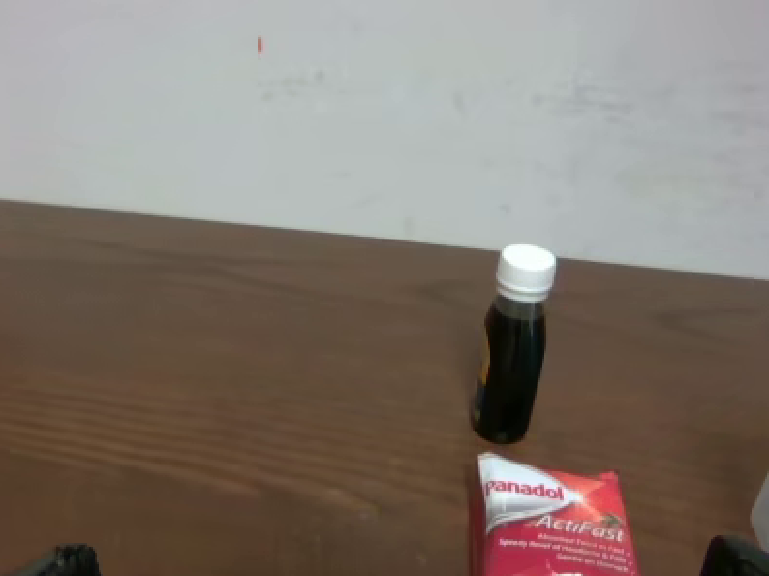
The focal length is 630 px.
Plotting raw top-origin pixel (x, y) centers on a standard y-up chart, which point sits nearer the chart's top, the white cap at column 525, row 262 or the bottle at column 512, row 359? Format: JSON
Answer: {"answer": "the bottle"}
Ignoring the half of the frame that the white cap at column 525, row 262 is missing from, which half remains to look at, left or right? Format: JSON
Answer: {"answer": "right"}
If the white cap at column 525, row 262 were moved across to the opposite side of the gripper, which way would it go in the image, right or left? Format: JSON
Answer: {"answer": "left"}
